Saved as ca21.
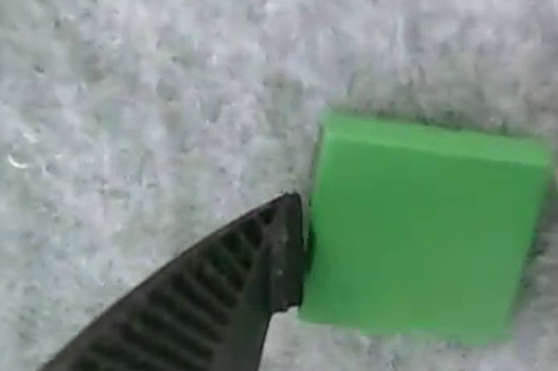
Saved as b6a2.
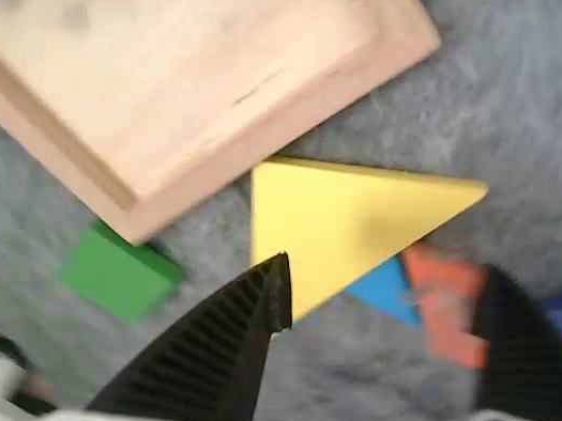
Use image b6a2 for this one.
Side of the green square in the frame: left.
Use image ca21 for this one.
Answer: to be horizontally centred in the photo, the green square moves left.
